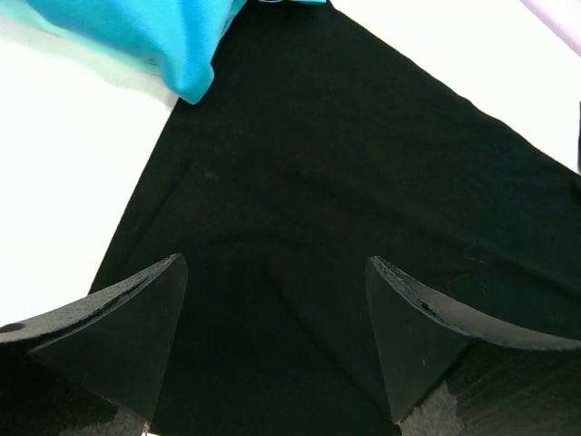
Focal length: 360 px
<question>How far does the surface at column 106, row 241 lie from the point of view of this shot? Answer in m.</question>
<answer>0.236 m</answer>
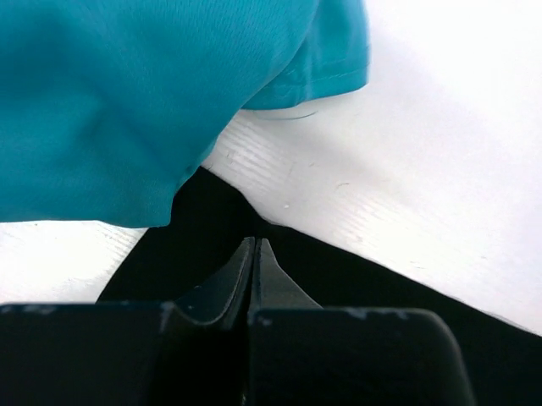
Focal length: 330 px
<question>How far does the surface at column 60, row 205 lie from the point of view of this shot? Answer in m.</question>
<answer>0.110 m</answer>
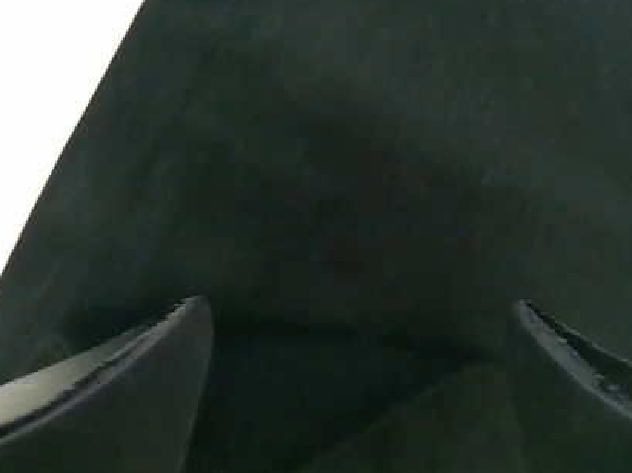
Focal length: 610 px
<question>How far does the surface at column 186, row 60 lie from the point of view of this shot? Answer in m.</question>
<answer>0.169 m</answer>
